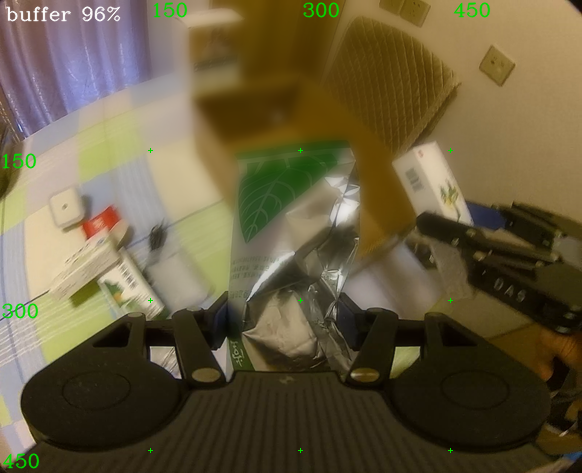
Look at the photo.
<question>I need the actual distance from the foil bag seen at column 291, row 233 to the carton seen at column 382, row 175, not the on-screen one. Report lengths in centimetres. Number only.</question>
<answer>32.4</answer>
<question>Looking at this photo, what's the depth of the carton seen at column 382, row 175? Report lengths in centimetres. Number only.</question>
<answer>39.8</answer>
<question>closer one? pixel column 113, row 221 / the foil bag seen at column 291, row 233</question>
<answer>foil bag seen at column 291, row 233</answer>
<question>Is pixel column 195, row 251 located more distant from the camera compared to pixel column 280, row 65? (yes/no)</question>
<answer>No</answer>
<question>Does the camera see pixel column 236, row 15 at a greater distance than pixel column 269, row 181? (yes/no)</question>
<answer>Yes</answer>
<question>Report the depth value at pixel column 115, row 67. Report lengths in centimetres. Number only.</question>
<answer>105.5</answer>
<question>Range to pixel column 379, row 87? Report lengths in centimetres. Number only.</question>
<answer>74.3</answer>
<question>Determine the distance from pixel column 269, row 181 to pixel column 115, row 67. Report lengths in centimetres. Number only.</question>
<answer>157.1</answer>
